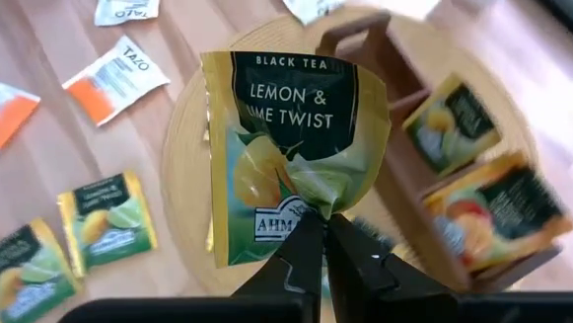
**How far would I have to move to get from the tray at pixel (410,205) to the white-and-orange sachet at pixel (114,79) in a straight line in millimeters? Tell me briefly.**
Best guess: 303 mm.

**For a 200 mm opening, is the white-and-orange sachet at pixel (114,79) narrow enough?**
Yes.

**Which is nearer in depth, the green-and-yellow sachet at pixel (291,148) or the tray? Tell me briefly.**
The green-and-yellow sachet, it seems.

